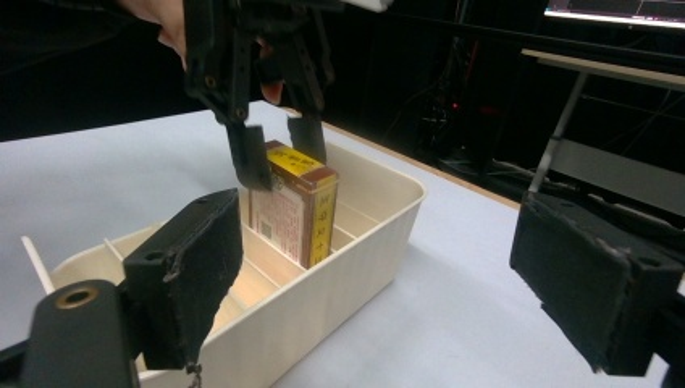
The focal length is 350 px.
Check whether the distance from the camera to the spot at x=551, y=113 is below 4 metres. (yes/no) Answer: Yes
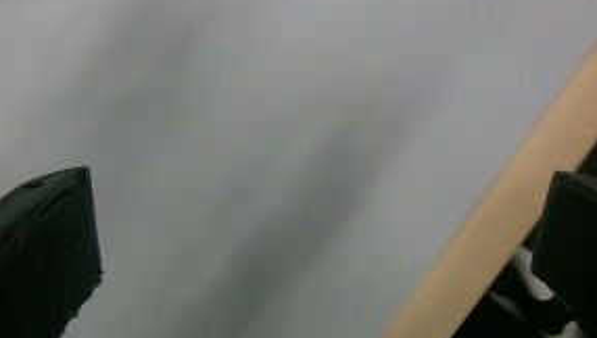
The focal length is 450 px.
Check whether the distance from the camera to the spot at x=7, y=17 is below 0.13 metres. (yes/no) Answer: No
